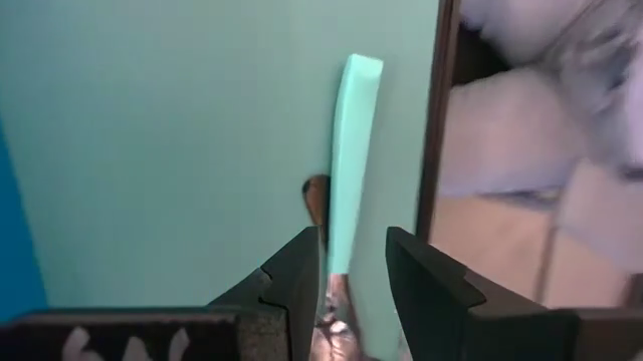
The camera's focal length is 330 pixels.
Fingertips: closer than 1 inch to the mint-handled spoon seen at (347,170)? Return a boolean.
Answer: false
